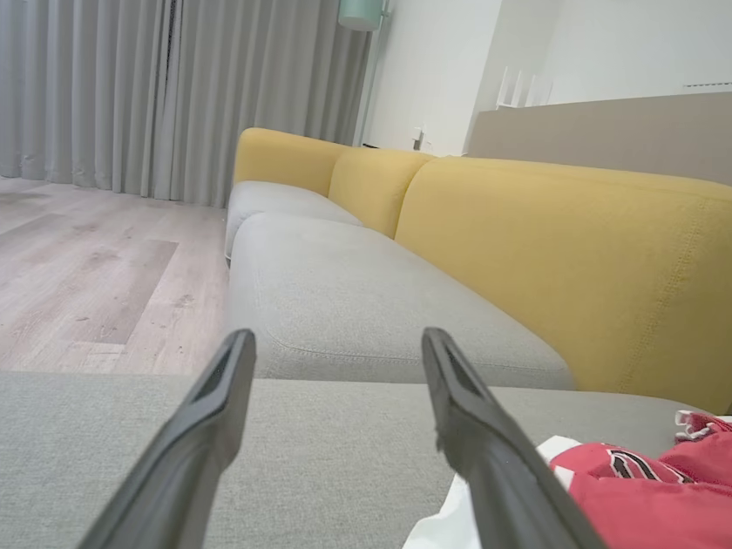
Operator: Tell me the distance from the viewpoint to the spot at pixel x=141, y=229. I need it in m. Round it. Reply in plain English.
Robot: The estimated depth of the spot at pixel x=141, y=229 from the camera is 2.3 m.
Operator: Say how much deeper the spot at pixel x=45, y=257 sits than the spot at pixel x=691, y=145. I need it in m. Round it. Reply in plain English.
Robot: The distance from the camera to the spot at pixel x=45, y=257 exceeds that to the spot at pixel x=691, y=145 by 0.6 m.
Operator: Please tell me whether the spot at pixel x=524, y=230 or the spot at pixel x=150, y=13 is farther from the camera. Reply in plain English.
Robot: Ranking the spot at pixel x=524, y=230 and the spot at pixel x=150, y=13 by depth, the farther comes out as the spot at pixel x=150, y=13.
Operator: Estimate the distance between the camera and the spot at pixel x=135, y=98. I need it in m. Round it. Reply in plain English.
Robot: The spot at pixel x=135, y=98 lies at roughly 3.1 m from the camera.
Operator: Report the depth value at the spot at pixel x=34, y=400. I need it in m. Round it. Reply in plain English.
Robot: The z-distance from the camera to the spot at pixel x=34, y=400 is 0.3 m.
Operator: Give me the direct distance from the spot at pixel x=45, y=257 to the spot at pixel x=150, y=13. I need it in m. Round it. Reply in plain English.
Robot: Straight-line distance, the spot at pixel x=45, y=257 to the spot at pixel x=150, y=13: 2.3 m.
